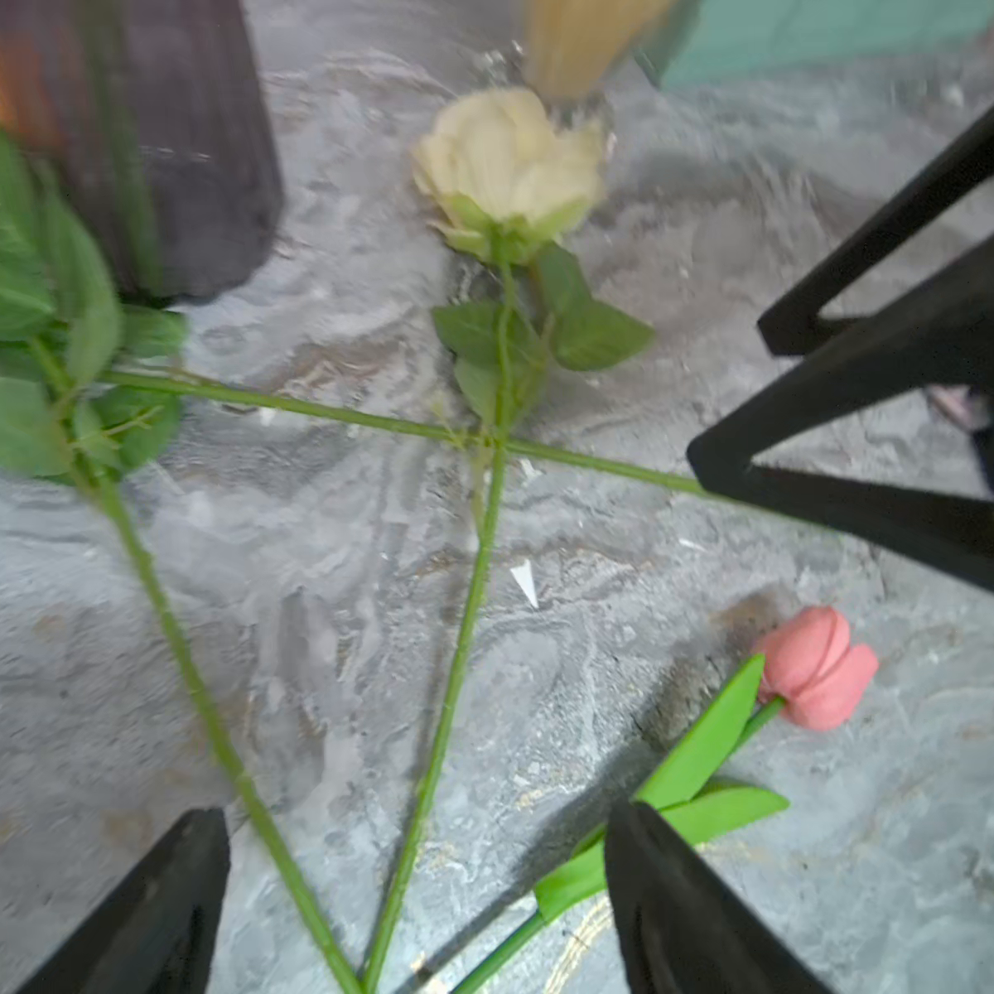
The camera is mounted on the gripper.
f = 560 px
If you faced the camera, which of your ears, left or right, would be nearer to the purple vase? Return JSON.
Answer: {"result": "right"}
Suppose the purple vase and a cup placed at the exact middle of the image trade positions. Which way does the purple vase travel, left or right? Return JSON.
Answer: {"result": "right"}
